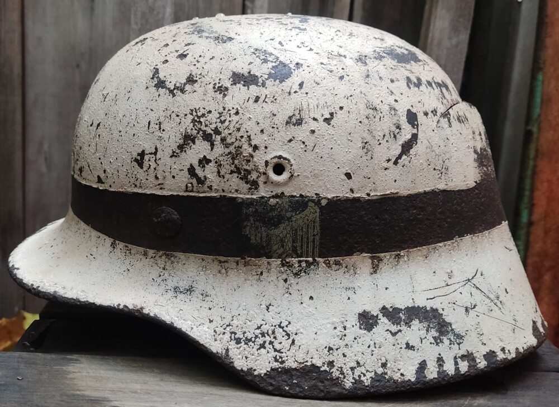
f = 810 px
Width-wise, the steel helmet at x=291, y=210 comes in at 25.5 cm.
